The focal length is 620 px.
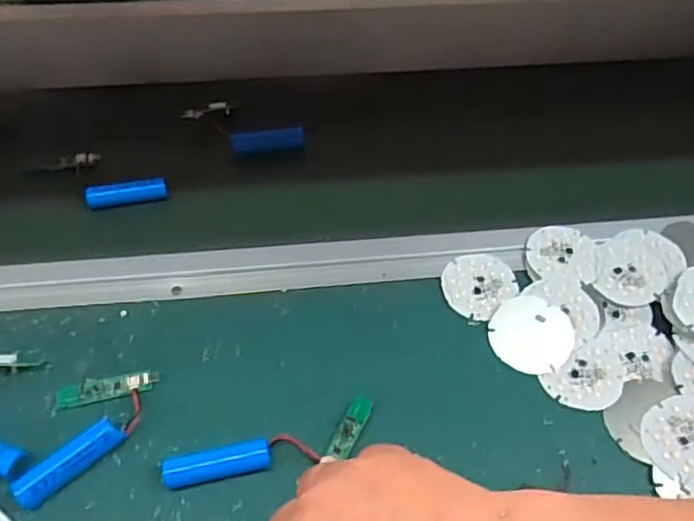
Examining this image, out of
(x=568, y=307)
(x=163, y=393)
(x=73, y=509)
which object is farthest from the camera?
(x=568, y=307)

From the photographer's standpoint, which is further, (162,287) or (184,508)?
(162,287)

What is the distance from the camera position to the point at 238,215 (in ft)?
1.95

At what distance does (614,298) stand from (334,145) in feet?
0.99

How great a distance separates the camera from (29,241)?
21.58 inches

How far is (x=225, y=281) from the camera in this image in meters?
0.49

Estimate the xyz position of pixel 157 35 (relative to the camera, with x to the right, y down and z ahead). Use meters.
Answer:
(-0.191, -0.226, 0.622)

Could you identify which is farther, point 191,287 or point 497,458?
point 191,287

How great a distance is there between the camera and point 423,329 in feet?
1.54

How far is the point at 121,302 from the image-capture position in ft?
1.57

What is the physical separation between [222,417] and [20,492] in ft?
0.42

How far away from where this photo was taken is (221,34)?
0.63 metres

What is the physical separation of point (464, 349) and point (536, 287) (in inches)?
3.31

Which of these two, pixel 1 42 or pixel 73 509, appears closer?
pixel 73 509

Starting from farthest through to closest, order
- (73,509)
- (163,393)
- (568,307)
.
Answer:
(568,307), (163,393), (73,509)

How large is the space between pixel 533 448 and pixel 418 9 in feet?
1.45

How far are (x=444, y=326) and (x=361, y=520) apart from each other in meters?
0.29

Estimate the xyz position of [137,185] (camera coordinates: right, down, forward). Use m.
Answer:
(-0.182, -0.065, 0.536)

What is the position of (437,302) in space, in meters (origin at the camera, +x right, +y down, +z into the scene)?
(0.072, 0.033, 0.490)

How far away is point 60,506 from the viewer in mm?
386

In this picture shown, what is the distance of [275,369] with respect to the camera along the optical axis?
0.45m

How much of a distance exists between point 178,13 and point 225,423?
0.41 m

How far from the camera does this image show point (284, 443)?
0.41 meters
